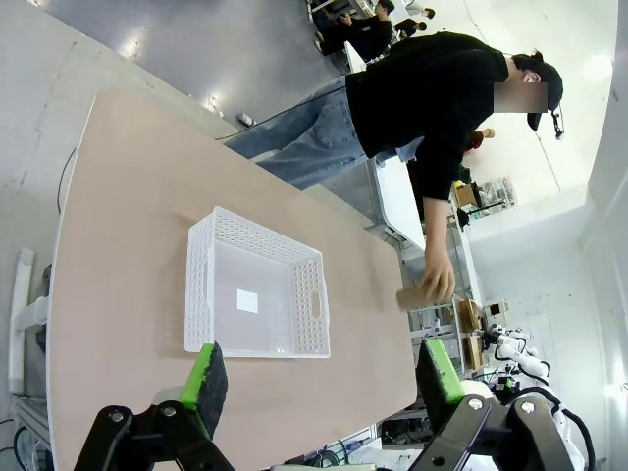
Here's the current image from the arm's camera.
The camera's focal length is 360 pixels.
**What's the additional depth of point (193, 16) compared with point (366, 352)? Report lengths in m.**
1.06 m

